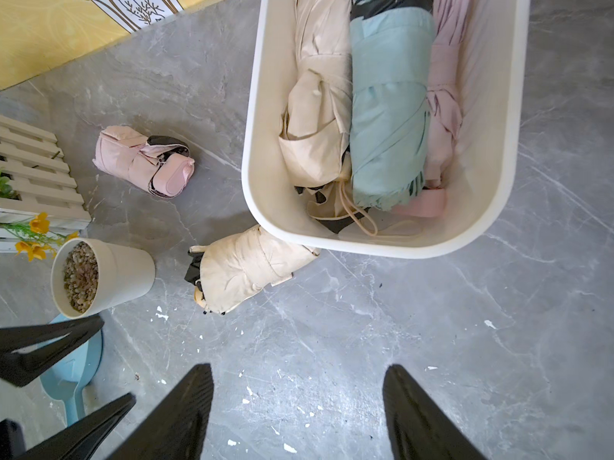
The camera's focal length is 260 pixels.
What is the direct line distance between the spot at pixel x=458, y=274 and the spot at pixel x=507, y=24, in cm?
19.4 centimetres
Tell me the distance from the viewpoint to the spot at pixel x=328, y=102. Use cm.
20.9 centimetres
Could you figure out which of the spot at pixel x=395, y=78 and the spot at pixel x=109, y=211 is farther away?
the spot at pixel x=109, y=211
which of the spot at pixel x=164, y=389 and the spot at pixel x=458, y=274 does the camera see from farther away
the spot at pixel x=164, y=389
